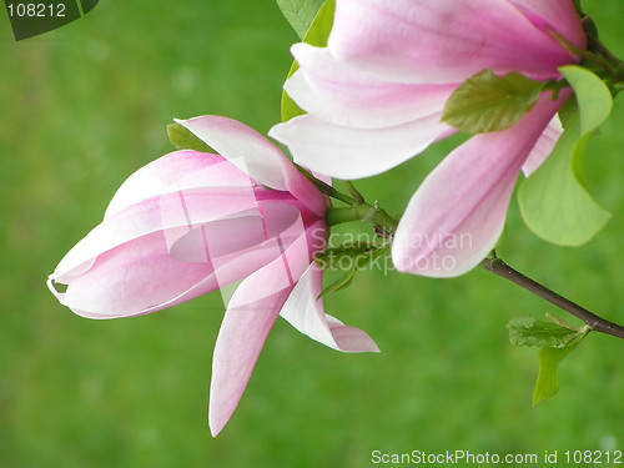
Any idea how wide the magnolia flower @ (211,251) is? (Unit: centimeters) Tell me briefly.
Answer:
A grasp on the magnolia flower @ (211,251) requires a jaw opening of about 9.9 centimeters.
will need to grip the pink petal @ (172,253), how wide is it
(Unit: centimeters) Tell me briefly.
Answer:
A grasp on the pink petal @ (172,253) requires a jaw opening of about 3.3 centimeters.
Along whichever side is longest, how long is the pink petal @ (172,253)? (Unit: centimeters) Tell me briefly.
Answer:
The object referred to as the pink petal @ (172,253) is roughly 8.2 centimeters long.
Could you work out the distance between the magnolia flower @ (211,251) and the pink petal @ (172,253)? (Unit: centimeters) Tell me briefly.
Answer:
Taking depth into account, the magnolia flower @ (211,251) and the pink petal @ (172,253) are 1.4 centimeters apart.
